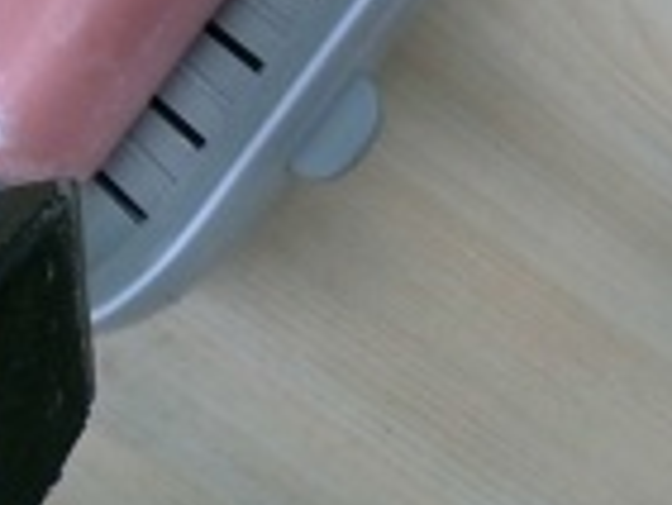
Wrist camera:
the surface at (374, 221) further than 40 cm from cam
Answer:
no
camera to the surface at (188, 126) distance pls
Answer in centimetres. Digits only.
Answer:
19.0
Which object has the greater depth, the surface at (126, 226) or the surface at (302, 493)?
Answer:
surface at (302, 493)
